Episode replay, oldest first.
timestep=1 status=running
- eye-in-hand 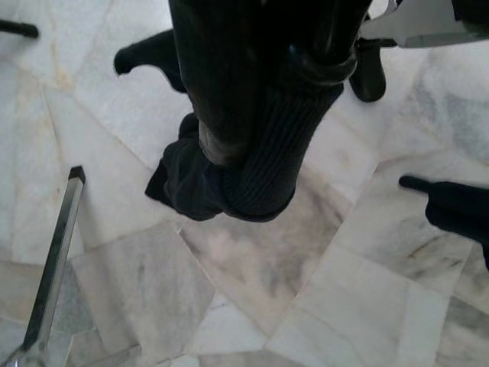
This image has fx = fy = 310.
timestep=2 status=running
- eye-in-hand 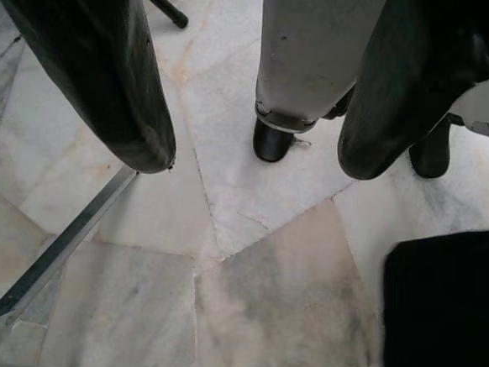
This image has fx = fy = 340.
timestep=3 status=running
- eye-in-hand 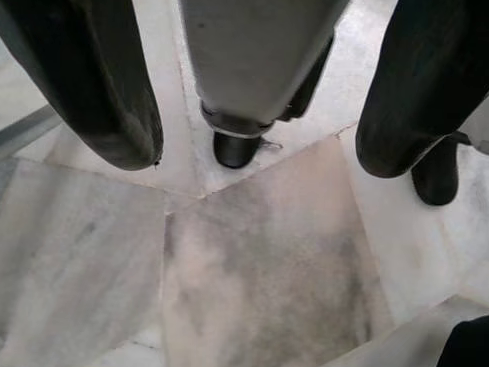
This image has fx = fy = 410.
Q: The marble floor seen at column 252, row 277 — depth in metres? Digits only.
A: 0.599
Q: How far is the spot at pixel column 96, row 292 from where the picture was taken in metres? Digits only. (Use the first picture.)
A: 0.656
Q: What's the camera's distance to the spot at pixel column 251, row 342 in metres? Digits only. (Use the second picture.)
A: 0.601
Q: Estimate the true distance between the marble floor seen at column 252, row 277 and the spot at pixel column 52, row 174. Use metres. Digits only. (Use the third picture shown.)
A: 0.328
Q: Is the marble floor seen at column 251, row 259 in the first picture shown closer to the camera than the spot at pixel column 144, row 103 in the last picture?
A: no
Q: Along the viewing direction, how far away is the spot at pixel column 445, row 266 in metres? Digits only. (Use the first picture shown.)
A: 0.664
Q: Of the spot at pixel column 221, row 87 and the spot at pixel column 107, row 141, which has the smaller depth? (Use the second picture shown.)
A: spot at pixel column 107, row 141
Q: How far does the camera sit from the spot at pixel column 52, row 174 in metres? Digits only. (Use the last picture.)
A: 0.590
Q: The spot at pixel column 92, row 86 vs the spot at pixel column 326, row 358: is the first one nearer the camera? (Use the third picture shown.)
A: yes
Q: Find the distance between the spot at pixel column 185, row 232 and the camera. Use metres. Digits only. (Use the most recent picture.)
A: 0.595
